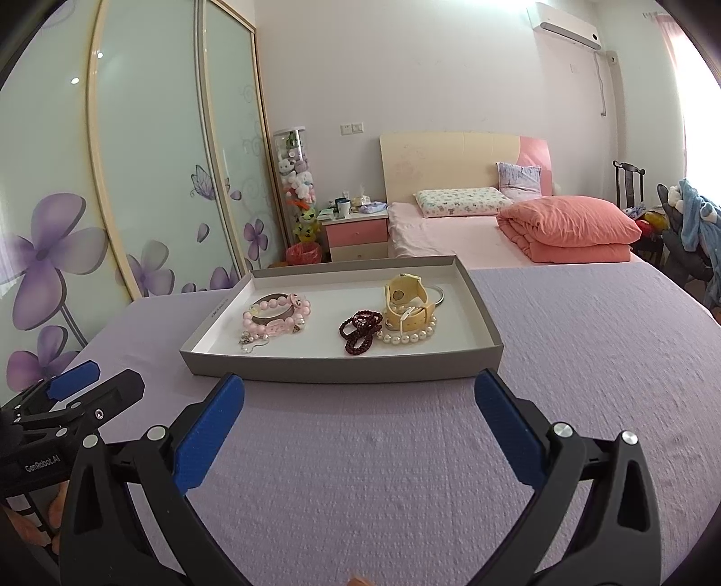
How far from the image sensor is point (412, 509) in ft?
0.446

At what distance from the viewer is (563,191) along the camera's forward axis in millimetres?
1971

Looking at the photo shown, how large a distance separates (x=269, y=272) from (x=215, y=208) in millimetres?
1160

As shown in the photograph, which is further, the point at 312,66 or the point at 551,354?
the point at 312,66

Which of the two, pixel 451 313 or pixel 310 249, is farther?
pixel 310 249

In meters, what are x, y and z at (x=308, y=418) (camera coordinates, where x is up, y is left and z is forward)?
(-0.106, 0.043, 0.214)

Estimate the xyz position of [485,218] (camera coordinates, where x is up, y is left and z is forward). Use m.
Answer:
(0.473, -0.803, 1.610)

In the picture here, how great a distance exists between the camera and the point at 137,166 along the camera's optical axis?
72.1cm

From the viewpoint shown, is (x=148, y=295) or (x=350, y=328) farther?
(x=148, y=295)

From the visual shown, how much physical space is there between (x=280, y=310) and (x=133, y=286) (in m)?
0.727

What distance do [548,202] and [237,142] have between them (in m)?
1.831

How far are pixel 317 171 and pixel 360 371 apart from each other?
213.6cm

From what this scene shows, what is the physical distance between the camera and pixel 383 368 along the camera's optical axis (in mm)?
227

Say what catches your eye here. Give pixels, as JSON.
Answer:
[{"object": "yellow watch", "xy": [406, 301]}, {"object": "silver bangle", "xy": [440, 291]}]

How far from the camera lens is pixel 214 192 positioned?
1.285m

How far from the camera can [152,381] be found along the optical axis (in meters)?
0.260

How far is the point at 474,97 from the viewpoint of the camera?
169.2 cm

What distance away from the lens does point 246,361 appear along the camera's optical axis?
9.51 inches
